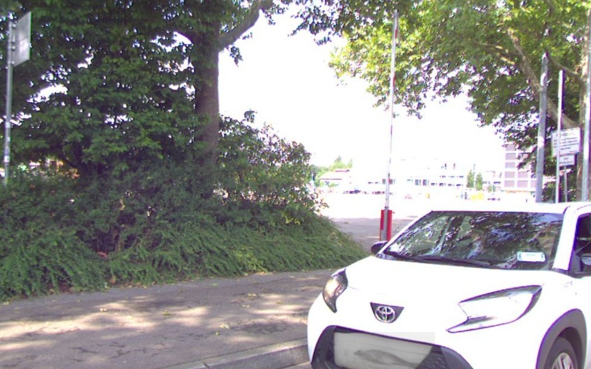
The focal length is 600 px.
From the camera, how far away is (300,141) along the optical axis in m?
11.5

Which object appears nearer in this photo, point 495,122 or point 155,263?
point 155,263

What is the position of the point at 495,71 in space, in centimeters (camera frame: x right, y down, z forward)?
(874, -484, 2883)

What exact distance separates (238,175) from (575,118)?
18949 millimetres

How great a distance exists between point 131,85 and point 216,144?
1.79 meters

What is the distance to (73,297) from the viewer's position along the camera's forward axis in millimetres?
6967

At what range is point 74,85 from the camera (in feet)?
26.8

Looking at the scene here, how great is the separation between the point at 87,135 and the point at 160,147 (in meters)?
1.95

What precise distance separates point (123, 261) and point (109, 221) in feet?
2.41

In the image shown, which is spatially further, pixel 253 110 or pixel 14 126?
pixel 253 110

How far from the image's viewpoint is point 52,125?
7800 mm

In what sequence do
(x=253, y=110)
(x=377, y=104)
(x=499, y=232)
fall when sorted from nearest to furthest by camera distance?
1. (x=499, y=232)
2. (x=253, y=110)
3. (x=377, y=104)

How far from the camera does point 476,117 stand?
2902cm

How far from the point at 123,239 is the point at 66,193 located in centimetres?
127

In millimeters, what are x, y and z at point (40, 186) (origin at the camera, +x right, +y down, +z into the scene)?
(-3695, 22, 8270)

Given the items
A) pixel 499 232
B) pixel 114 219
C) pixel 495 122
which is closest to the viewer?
pixel 499 232

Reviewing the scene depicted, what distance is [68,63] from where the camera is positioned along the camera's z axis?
863 centimetres

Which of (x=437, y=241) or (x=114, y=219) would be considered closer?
(x=437, y=241)

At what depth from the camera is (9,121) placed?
7410mm

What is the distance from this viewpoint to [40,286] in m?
7.03

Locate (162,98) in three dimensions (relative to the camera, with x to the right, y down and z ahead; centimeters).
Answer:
(-213, -132, 942)

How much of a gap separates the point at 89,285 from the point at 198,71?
391 centimetres

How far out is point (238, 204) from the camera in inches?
449
